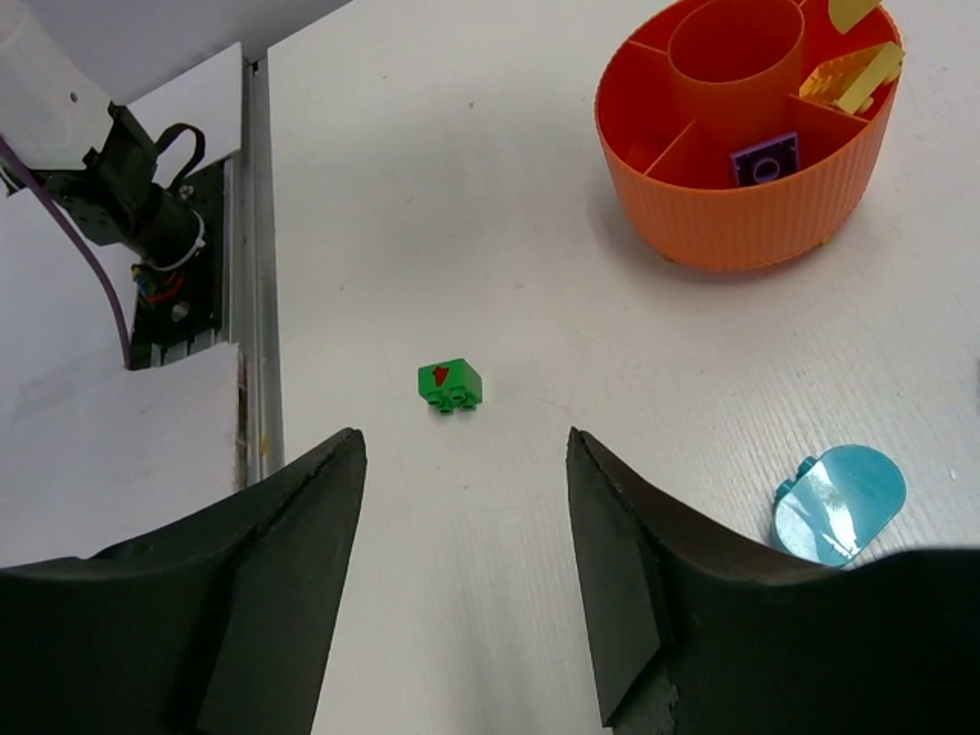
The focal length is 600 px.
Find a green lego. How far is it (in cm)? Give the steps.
Location: (450, 383)
Endpoints: (418, 391), (480, 382)
Apparent size = sqrt((480 - 418)^2 + (391 - 382)^2) = 63 px
Real size ≈ 4.1 cm
Distance = focal length * real size / apparent size = 600 * 4.1 / 63 = 39.0 cm
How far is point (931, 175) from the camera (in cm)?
34.9
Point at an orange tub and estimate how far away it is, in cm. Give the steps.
Location: (699, 88)
Endpoints: (601, 135), (882, 135)
Apparent size = 882 - 601 = 281 px
Real size ≈ 14.3 cm
Distance = focal length * real size / apparent size = 600 * 14.3 / 281 = 30.5 cm
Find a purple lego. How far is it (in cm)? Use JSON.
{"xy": [767, 161], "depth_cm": 30.2}
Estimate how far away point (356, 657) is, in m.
0.360
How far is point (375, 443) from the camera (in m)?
0.416
